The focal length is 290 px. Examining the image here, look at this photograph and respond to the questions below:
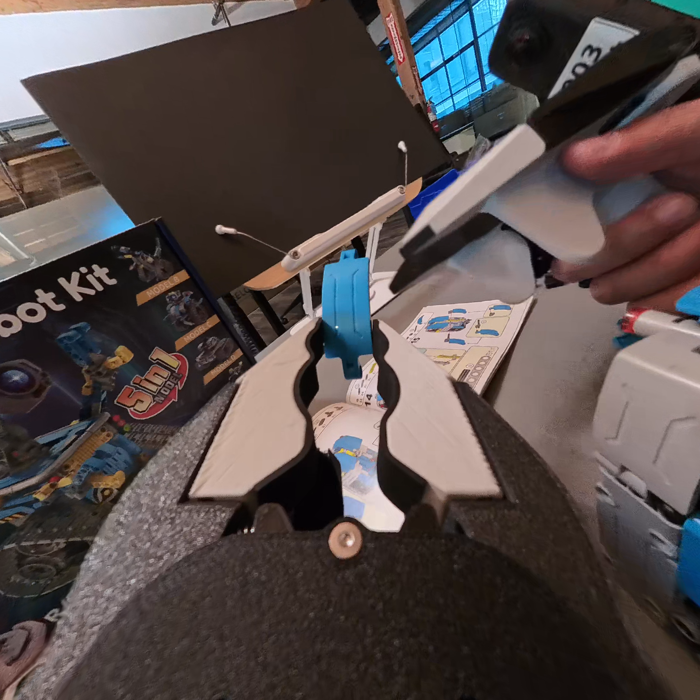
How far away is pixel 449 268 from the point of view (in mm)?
466

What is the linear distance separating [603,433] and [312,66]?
546mm

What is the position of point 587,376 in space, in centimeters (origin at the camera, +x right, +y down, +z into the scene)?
(16.6, 1.8, 20.6)

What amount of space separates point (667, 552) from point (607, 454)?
0.030m

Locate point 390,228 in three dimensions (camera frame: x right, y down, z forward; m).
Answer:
(0.583, -1.765, 4.251)

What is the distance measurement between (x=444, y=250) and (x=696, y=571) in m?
0.145

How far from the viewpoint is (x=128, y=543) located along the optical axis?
5.4cm

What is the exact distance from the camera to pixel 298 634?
0.041 meters

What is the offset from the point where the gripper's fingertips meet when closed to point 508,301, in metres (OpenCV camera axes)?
(0.091, -0.013, 0.015)

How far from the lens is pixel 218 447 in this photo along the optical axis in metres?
0.072

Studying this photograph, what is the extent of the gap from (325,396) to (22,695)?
29.5 centimetres

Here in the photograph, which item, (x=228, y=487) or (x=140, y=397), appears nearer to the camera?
(x=228, y=487)

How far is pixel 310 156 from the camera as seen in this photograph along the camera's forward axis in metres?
0.391

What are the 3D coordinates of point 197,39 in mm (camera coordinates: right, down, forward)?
(-187, -382, 361)

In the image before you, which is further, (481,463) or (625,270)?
(625,270)

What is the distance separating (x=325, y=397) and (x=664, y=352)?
281 mm

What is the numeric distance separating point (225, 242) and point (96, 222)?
12.678 ft

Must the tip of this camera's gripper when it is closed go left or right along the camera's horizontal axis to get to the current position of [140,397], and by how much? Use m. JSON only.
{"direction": "left", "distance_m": 0.176}

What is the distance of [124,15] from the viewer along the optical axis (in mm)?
2723

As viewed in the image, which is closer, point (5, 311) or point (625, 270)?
point (625, 270)

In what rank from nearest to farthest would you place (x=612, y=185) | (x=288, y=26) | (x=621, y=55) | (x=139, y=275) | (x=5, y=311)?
(x=621, y=55) → (x=612, y=185) → (x=5, y=311) → (x=139, y=275) → (x=288, y=26)

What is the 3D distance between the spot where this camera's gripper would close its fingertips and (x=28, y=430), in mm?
235

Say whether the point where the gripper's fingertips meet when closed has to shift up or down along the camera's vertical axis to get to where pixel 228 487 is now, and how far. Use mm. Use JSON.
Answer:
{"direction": "down", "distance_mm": 44}

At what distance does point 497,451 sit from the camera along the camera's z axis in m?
0.072

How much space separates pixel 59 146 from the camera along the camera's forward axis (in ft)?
10.009

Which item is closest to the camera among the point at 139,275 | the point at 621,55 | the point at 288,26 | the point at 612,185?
the point at 621,55

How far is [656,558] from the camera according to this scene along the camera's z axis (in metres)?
0.089
